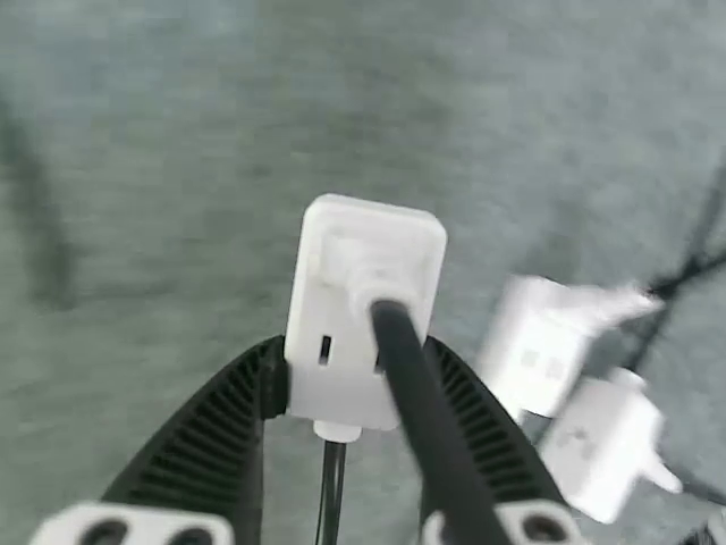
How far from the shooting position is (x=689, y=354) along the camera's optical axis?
0.769ft

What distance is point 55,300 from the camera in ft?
0.587

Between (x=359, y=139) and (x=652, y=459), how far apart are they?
0.574 feet

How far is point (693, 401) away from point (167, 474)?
23.7 cm

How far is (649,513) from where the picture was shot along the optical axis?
0.229 metres

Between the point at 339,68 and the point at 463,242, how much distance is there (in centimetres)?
8.5

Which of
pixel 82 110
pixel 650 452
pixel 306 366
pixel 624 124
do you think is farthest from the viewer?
pixel 624 124

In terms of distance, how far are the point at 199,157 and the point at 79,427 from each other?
10.5cm

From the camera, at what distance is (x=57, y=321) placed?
179mm

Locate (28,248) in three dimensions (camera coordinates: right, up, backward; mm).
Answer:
(-120, 9, -177)

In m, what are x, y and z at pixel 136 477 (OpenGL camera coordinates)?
(-0.037, -0.032, -0.080)

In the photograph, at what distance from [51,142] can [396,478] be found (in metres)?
0.178

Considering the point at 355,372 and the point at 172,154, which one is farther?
the point at 172,154

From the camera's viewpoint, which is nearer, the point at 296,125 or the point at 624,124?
the point at 296,125

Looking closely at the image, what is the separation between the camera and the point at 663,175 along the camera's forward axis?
23.1cm

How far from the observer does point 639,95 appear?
0.228m

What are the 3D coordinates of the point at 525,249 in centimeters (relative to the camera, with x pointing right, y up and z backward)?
(6.4, 1.0, -21.7)

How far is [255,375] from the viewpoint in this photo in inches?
4.30

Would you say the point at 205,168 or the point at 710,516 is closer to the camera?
the point at 205,168

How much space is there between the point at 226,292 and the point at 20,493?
97mm

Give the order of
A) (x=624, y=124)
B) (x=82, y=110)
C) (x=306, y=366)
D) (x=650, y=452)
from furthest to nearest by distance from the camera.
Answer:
(x=624, y=124)
(x=650, y=452)
(x=82, y=110)
(x=306, y=366)

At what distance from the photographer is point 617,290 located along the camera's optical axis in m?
0.167

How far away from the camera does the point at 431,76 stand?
0.684 feet
